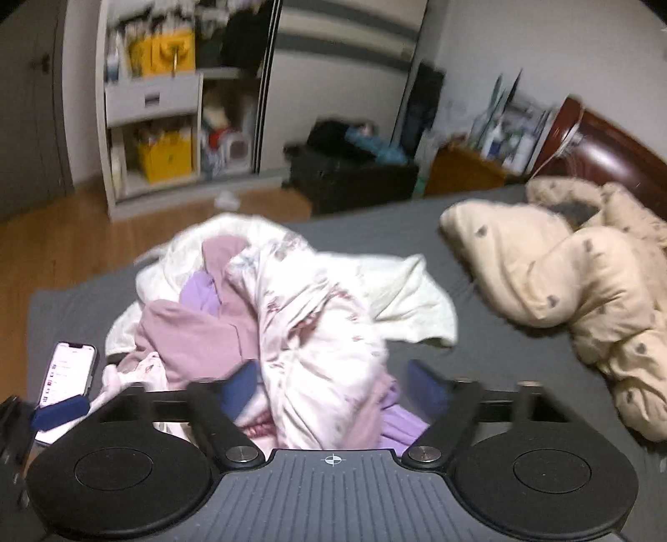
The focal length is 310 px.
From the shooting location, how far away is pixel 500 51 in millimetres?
1326

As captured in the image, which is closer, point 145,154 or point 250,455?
point 250,455

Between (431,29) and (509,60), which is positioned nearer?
(509,60)

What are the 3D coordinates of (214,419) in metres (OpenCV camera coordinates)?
(-0.031, 0.033, 0.069)

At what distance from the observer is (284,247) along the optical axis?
1.005 feet

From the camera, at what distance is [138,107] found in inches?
42.03

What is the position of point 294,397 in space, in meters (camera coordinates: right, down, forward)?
(-0.030, 0.080, 0.217)

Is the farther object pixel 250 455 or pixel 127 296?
pixel 127 296

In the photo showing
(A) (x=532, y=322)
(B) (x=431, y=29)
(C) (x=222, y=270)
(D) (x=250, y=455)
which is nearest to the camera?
(D) (x=250, y=455)

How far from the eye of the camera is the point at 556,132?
1179 millimetres

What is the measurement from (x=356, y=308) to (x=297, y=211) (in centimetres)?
138.9

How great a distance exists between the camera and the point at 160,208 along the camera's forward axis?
4.811ft

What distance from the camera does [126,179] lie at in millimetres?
1368

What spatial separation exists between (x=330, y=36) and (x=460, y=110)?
100.6 cm

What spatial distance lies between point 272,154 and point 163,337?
5.353ft

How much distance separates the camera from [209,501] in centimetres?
4.0

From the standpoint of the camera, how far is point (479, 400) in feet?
0.267

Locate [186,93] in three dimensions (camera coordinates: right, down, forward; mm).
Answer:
(-733, -958, 1176)

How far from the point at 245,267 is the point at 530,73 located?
2.017 m

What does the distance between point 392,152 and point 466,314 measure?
1.409 m

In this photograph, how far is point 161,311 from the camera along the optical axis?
252 mm

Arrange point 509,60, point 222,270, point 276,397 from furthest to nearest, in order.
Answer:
1. point 509,60
2. point 222,270
3. point 276,397

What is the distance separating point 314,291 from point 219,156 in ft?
5.408
